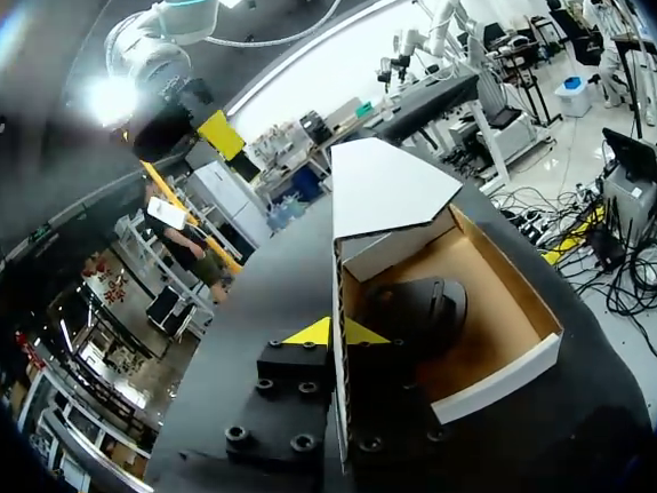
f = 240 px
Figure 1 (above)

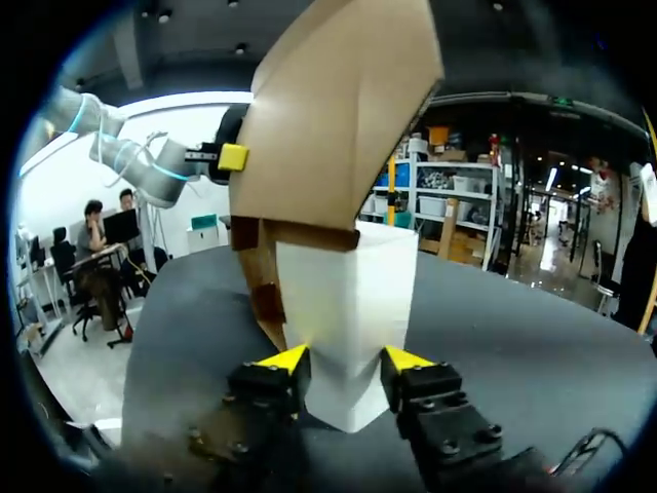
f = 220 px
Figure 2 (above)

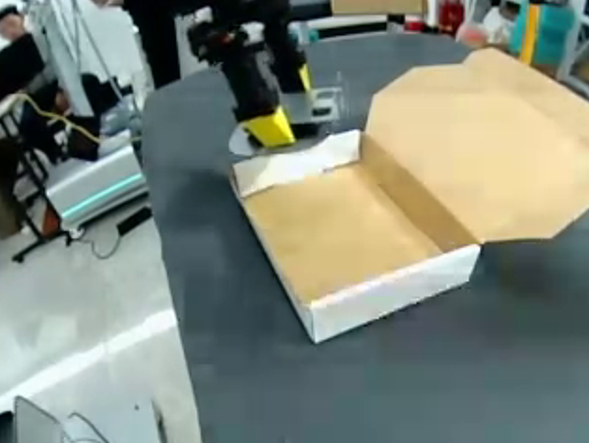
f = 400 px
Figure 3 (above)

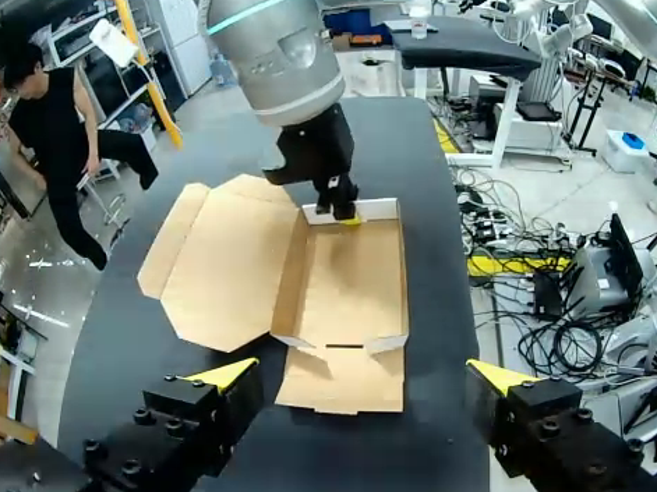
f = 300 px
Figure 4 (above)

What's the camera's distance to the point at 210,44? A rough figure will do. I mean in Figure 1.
2.5 m.
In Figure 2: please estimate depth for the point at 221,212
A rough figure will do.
2.5 m.
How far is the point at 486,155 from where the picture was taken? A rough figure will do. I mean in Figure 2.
1.8 m.
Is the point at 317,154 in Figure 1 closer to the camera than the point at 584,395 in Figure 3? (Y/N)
N.
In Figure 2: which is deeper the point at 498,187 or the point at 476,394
The point at 498,187.
